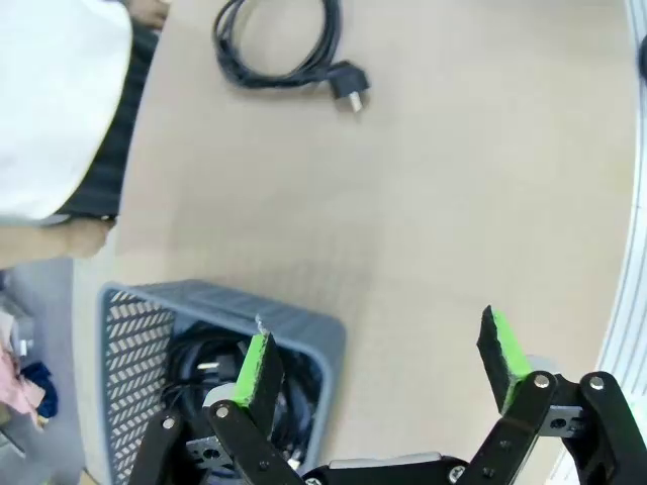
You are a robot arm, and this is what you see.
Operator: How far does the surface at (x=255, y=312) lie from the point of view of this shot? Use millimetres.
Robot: 320
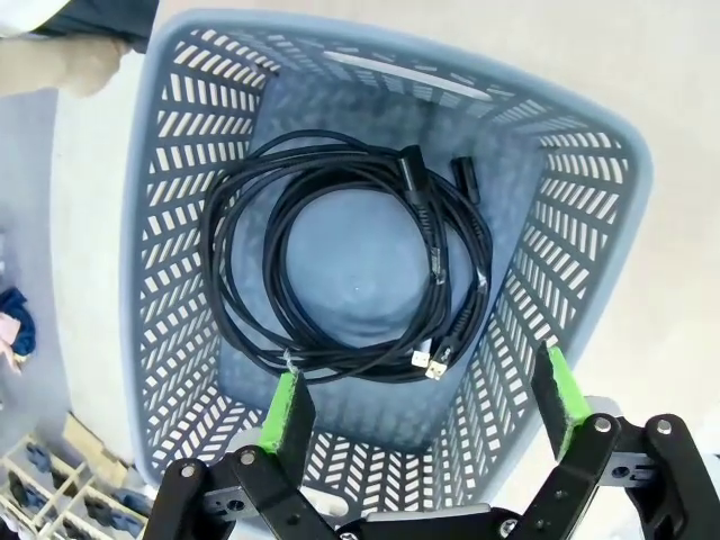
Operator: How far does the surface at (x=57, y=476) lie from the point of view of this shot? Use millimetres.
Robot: 2087
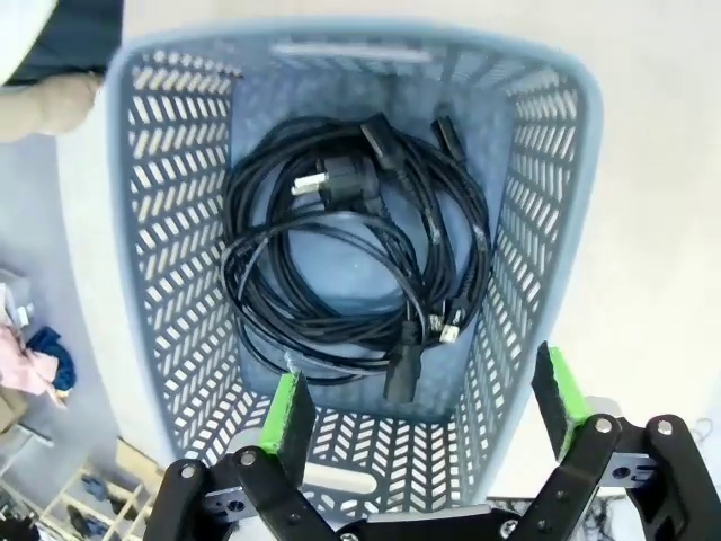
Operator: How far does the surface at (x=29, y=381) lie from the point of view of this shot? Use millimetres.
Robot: 1822
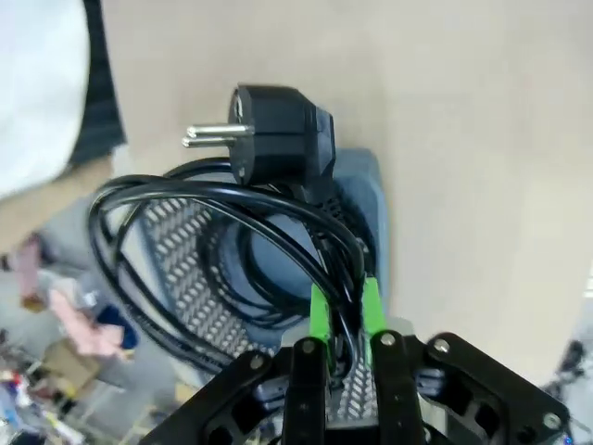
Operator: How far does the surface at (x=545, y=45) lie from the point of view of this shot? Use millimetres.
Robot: 230
